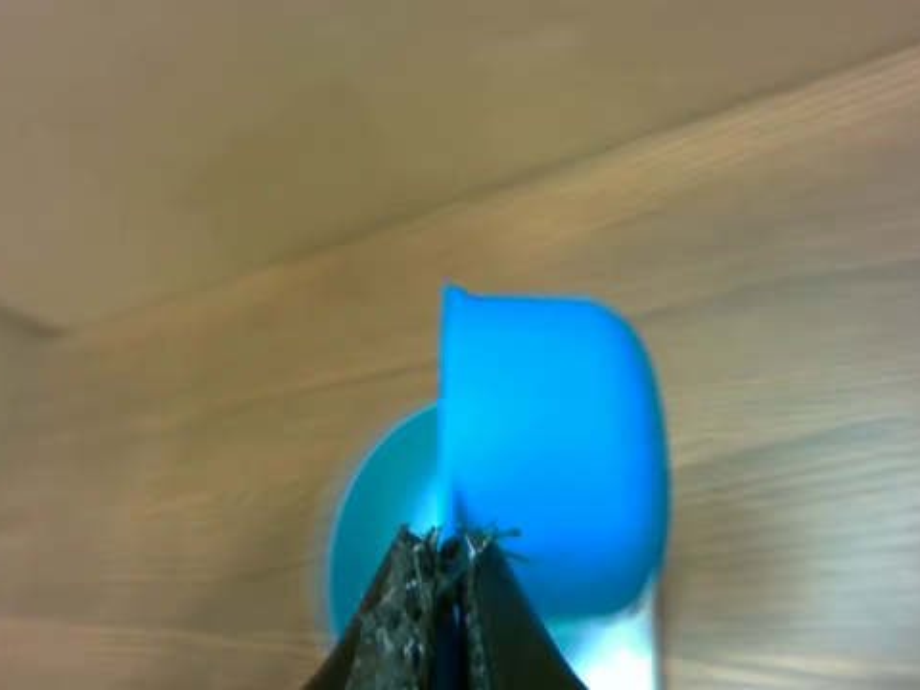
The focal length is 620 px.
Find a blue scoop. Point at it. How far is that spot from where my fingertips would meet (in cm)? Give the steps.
Where the fingertips would meet: at (461, 570), depth ≈ 9.5 cm
Blue scoop: at (551, 418), depth ≈ 10.1 cm
Forward = object depth − fingertip depth = 10.1 − 9.5 = 0.6 cm
Right of the fingertips ≈ 1.5 cm
Down from the fingertips ≈ -2.2 cm
Straight-line distance = √(forward² + right² + down²) = √(0.6² + 1.5² + (-2.2)²) = 2.7 cm
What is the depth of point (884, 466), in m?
0.325
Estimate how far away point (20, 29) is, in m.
0.444
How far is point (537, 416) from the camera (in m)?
0.101
